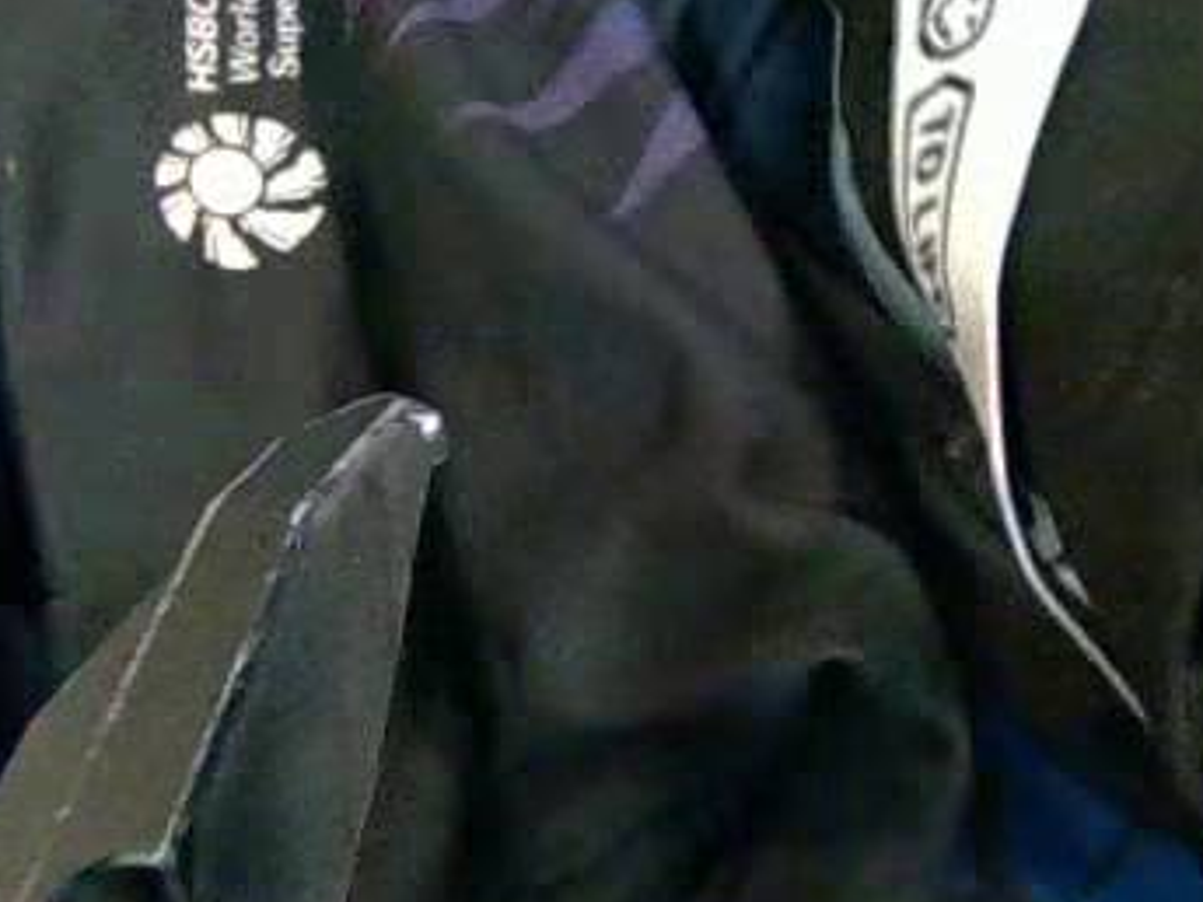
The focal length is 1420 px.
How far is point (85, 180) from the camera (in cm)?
22.2
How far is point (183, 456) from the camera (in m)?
0.207
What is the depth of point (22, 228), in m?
0.218
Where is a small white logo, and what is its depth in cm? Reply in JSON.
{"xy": [236, 183], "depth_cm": 22.3}
